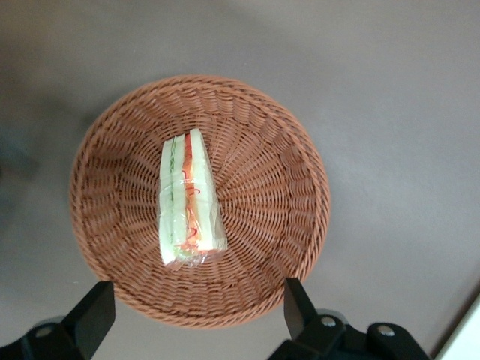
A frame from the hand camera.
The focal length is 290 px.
The span of the basket from edge to edge is 0.288 m.
The camera sees the basket at a depth of 0.355 m.
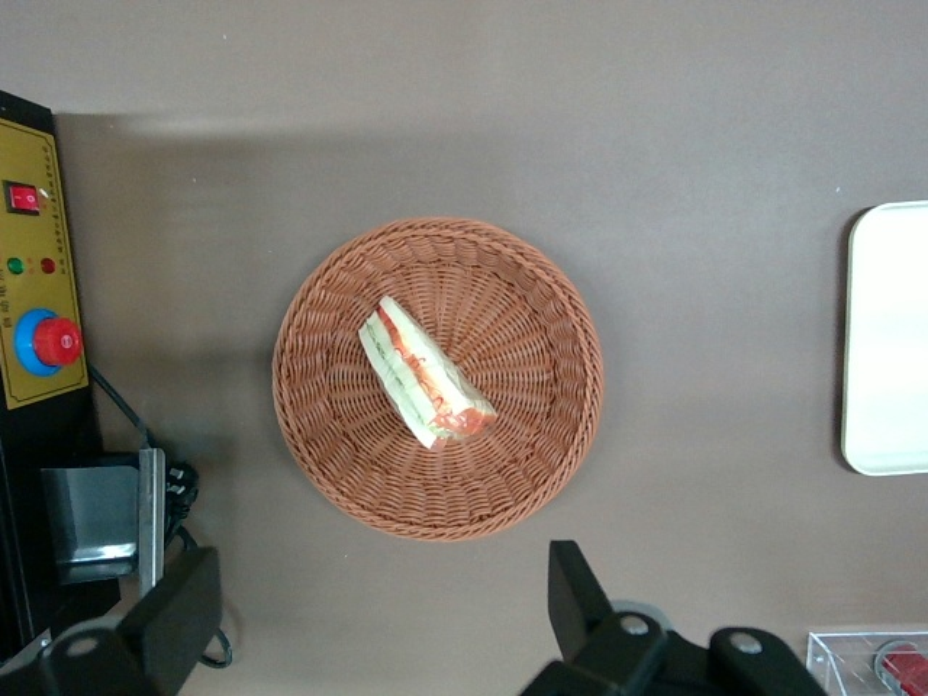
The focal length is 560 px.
The camera sees the basket at a depth of 0.525 m.
